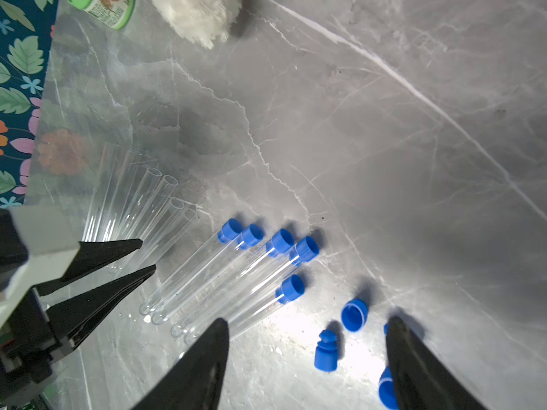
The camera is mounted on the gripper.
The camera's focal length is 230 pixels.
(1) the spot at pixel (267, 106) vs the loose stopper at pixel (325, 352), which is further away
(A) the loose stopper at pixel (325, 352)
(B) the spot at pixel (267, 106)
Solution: (B) the spot at pixel (267, 106)
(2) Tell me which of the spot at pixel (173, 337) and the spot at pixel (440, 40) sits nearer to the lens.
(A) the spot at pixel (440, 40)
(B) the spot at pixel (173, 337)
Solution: (A) the spot at pixel (440, 40)
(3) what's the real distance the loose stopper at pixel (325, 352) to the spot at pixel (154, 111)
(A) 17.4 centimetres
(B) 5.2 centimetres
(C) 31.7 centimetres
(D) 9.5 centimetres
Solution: (C) 31.7 centimetres
